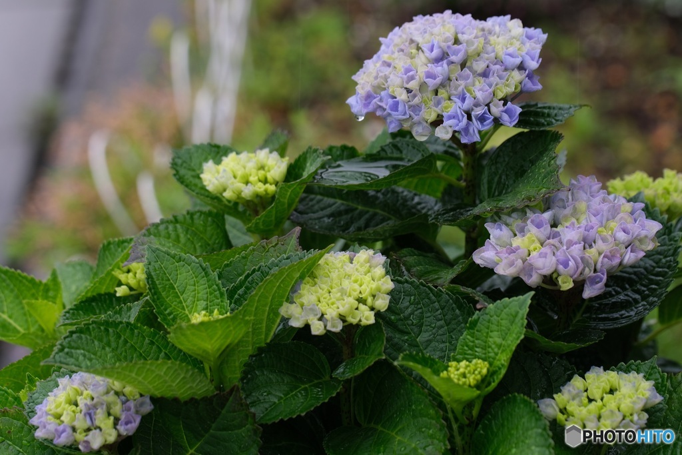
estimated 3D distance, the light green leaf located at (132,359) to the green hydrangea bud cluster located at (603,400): 298mm
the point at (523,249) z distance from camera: 732mm
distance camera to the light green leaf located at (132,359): 704mm
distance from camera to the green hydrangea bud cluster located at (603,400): 695mm
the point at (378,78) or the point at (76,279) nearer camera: the point at (378,78)
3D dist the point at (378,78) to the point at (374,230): 118mm
